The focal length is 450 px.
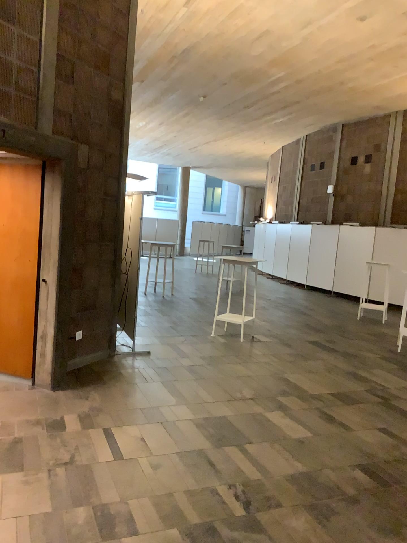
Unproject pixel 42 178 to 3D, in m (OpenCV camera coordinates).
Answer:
(-1.44, -0.79, 4.08)

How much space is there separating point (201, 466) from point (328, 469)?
0.87 m

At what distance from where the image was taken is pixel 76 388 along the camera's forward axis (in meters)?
4.20

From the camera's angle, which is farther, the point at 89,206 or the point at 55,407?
the point at 89,206

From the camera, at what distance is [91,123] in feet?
15.4

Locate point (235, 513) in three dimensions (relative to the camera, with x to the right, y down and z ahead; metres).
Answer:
(0.18, 1.38, 2.53)

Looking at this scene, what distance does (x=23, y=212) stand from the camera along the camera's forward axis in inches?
165

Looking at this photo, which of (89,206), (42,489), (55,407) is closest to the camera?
(42,489)

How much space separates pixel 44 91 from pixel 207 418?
3.18 m

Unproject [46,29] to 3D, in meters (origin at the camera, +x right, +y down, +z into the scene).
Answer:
(-1.38, -2.08, 4.00)

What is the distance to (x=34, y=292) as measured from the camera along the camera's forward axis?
165 inches

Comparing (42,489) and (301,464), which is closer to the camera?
(42,489)

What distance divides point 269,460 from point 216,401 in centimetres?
106

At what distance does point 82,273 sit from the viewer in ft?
15.7

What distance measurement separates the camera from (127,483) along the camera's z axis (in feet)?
8.91

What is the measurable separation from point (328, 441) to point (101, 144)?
3634 millimetres

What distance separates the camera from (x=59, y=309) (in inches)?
164

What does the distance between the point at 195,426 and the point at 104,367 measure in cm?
166

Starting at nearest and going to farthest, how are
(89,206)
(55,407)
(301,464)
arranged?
(301,464) → (55,407) → (89,206)

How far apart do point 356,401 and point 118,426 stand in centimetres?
234

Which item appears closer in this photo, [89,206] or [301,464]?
[301,464]

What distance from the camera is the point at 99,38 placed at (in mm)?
4609

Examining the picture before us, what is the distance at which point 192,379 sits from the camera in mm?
4645
